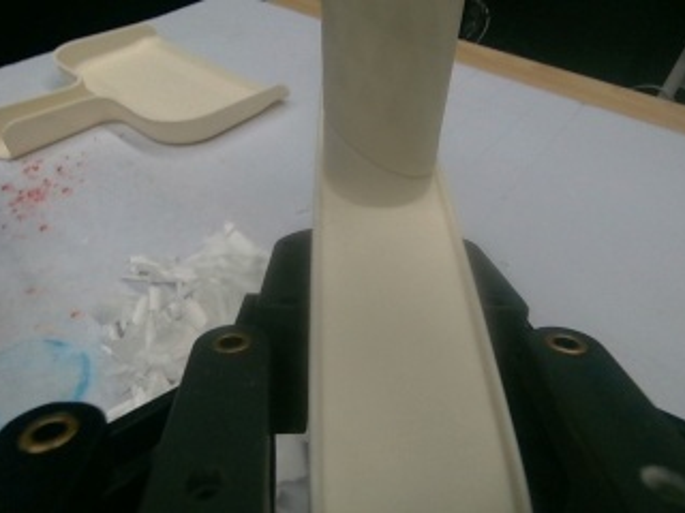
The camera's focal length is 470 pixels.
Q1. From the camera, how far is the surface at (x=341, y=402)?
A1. Close to 69 millimeters.

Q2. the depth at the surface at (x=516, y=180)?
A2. The camera is 288 millimeters from the surface at (x=516, y=180).

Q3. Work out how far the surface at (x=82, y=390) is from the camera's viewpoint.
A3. 180 millimeters.

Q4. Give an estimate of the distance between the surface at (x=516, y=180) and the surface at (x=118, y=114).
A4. About 264 millimeters apart.

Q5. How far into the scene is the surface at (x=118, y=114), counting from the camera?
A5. I'd say 311 millimeters.

